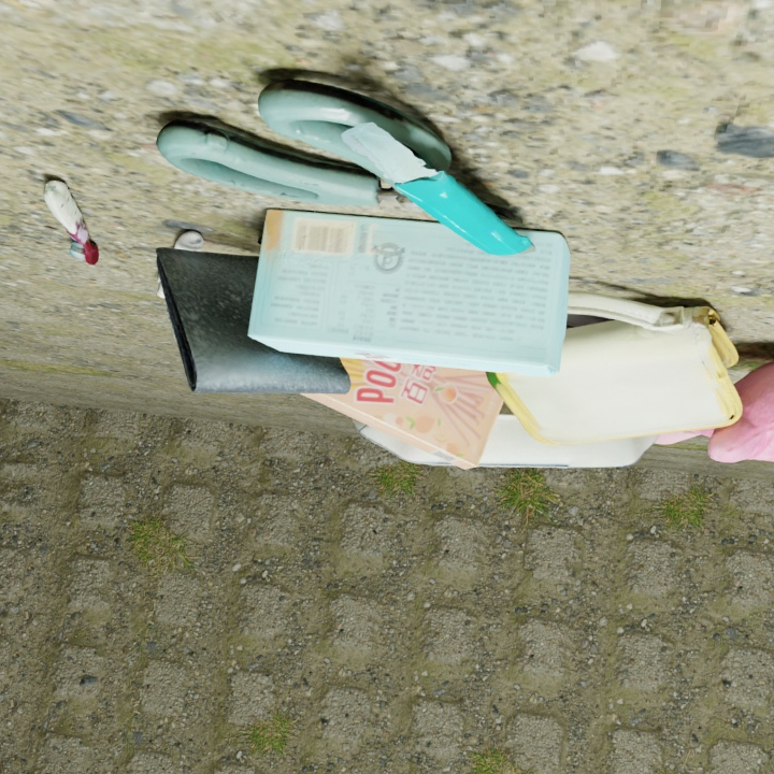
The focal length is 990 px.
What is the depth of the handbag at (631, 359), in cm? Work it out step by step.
Edges: (489, 379), (736, 351)
Physical size parallel to the image plane ≈ 17.4 cm
Apparent size = √((736 − 489)² + (379 − 351)²) = 249 px
Distance from the camera = focal length × physical size / apparent size = 990 × 17.4 / 249 = 69.2 cm
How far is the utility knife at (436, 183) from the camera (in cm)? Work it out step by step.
Edges: (346, 129), (519, 253)
Physical size parallel to the image plane ≈ 9.2 cm
Apparent size = √((519 − 346)² + (253 − 129)²) = 213 px
Distance from the camera = focal length × physical size / apparent size = 990 × 9.2 / 213 = 42.8 cm
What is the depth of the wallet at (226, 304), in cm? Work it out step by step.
Edges: (157, 250), (348, 389)
Physical size parallel to the image plane ≈ 14.7 cm
Apparent size = √((348 − 157)² + (389 − 250)²) = 236 px
Distance from the camera = focal length × physical size / apparent size = 990 × 14.7 / 236 = 61.7 cm
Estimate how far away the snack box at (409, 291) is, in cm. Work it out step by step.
Edges: (254, 277), (567, 305)
Physical size parallel to the image plane ≈ 17.8 cm
Apparent size = √((567 − 254)² + (305 − 277)²) = 314 px
Distance from the camera = focal length × physical size / apparent size = 990 × 17.8 / 314 = 56.1 cm
